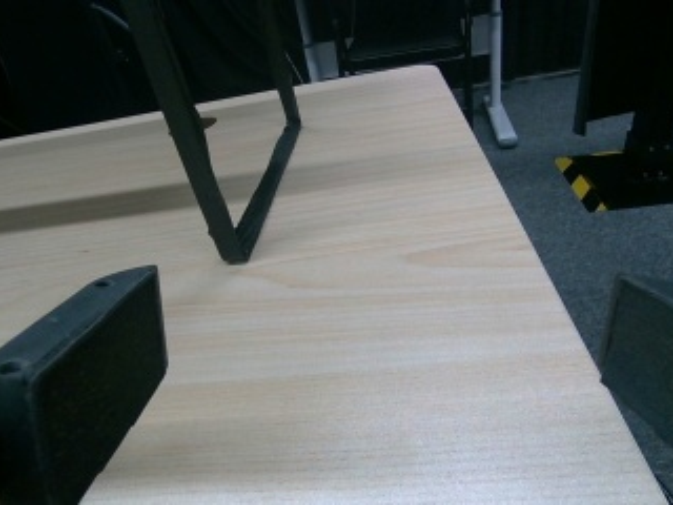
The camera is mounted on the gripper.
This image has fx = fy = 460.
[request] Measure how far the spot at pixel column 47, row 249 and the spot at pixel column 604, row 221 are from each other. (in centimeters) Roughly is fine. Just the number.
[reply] 127
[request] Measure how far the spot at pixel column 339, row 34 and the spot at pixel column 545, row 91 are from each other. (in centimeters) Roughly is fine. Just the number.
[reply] 104
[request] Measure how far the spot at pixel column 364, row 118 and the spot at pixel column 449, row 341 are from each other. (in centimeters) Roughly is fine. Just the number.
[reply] 26
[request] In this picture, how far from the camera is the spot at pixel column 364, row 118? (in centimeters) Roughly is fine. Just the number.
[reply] 38
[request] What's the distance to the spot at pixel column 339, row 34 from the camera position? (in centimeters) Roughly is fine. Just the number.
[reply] 157
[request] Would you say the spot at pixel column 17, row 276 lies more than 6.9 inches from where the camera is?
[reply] Yes.
